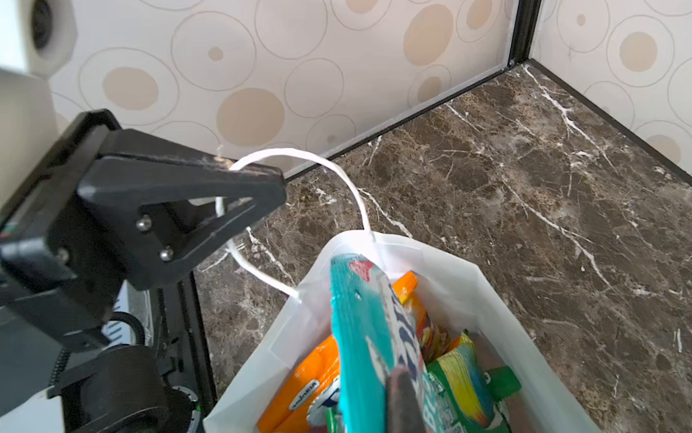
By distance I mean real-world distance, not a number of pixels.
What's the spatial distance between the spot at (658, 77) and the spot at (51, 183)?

69.4 cm

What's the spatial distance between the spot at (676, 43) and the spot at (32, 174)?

68.3 cm

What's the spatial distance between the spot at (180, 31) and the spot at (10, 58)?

37.8 cm

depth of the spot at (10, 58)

12.2 cm

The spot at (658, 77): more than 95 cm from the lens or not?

no

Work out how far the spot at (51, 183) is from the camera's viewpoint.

15.8 cm

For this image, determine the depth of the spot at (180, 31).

44.5 cm

